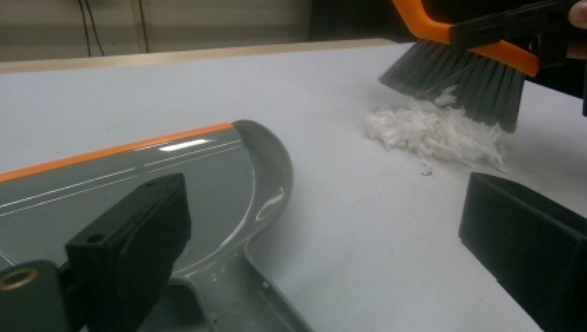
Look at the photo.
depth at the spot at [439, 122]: 328 mm.
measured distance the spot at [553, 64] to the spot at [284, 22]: 1594 mm.
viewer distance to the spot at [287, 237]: 187 mm.
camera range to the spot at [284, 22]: 1654 mm.
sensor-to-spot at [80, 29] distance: 1133 mm.
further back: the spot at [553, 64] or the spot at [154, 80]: The spot at [154, 80].
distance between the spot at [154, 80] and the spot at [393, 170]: 271 mm.
